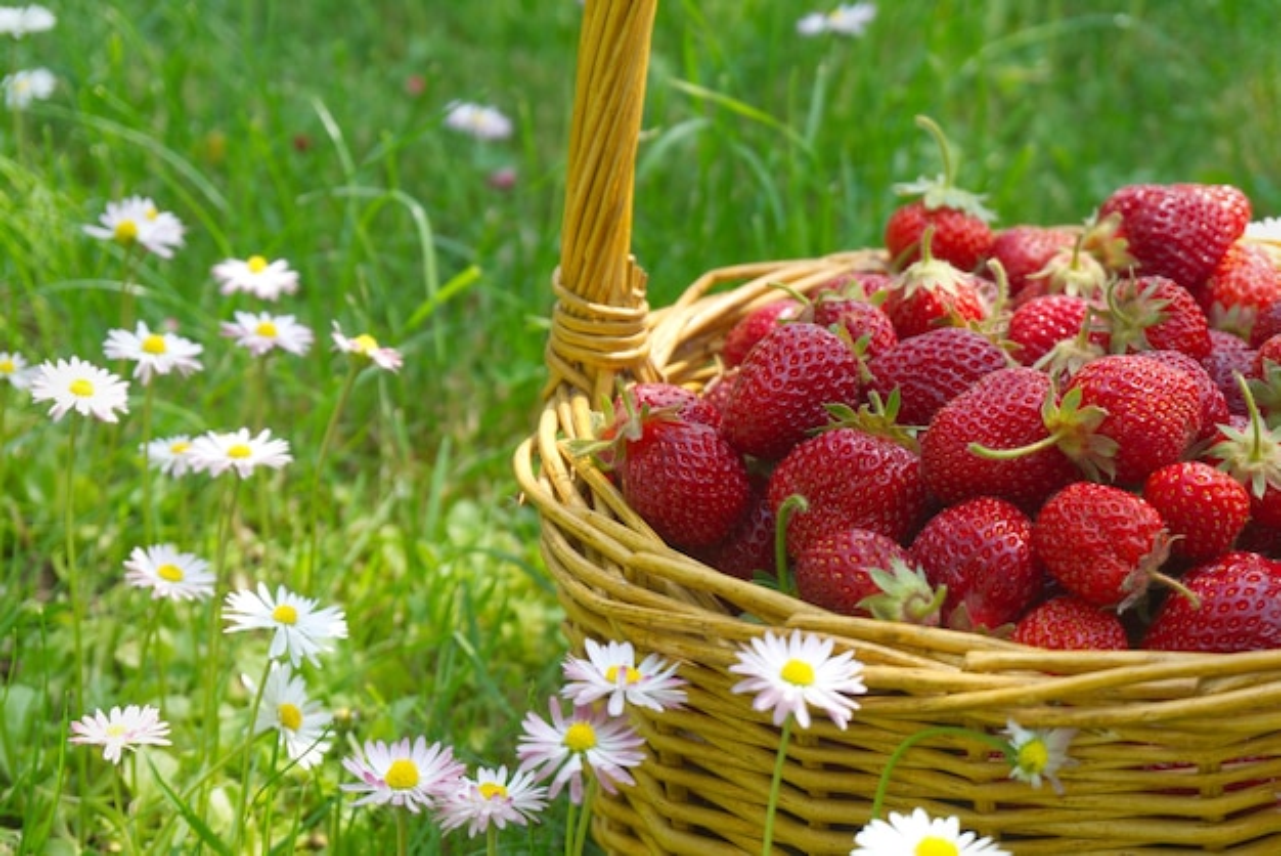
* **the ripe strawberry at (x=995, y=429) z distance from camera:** 567 millimeters
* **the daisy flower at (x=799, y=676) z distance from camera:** 498 millimeters
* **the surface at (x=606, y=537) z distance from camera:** 560 millimeters
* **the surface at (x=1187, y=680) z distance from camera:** 505 millimeters
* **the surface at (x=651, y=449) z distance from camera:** 589 millimeters
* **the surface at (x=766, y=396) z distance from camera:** 589 millimeters
